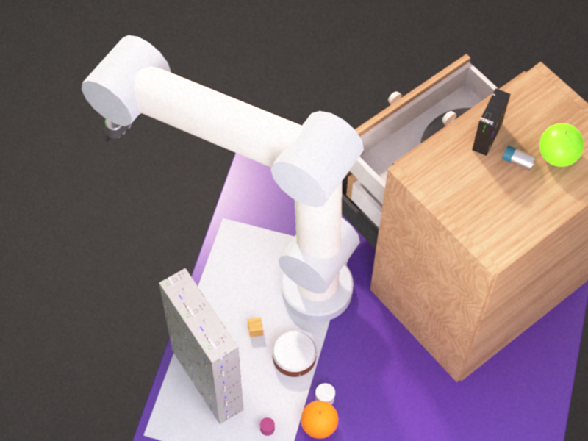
The real-world distance between the battery seen at (519, 158) and the box seen at (203, 345) is approximately 2 ft.
Seen from the camera, the box seen at (203, 345) lies at a depth of 7 ft.
Between the battery seen at (519, 158) and the can seen at (294, 353), the one more in the foreground is the battery.
Measured from the camera, point (182, 349) is 7 ft away.
Judging by eye, the cube seen at (255, 327) is 8 ft from the camera.
Of point (28, 83) and point (320, 239), the camera is closer to point (320, 239).
Between point (456, 339) and point (70, 176), the more distant from the lens is point (70, 176).
